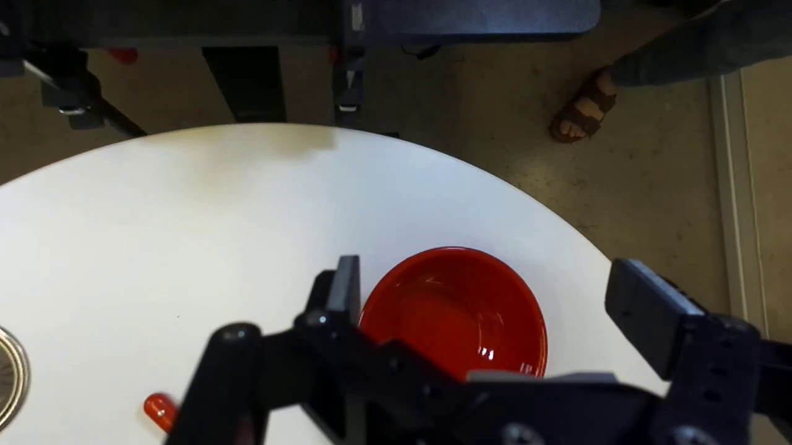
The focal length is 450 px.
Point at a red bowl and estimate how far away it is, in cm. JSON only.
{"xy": [452, 303], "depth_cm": 42.7}
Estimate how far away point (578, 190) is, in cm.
130.9
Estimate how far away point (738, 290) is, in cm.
134.7
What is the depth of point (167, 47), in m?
0.303
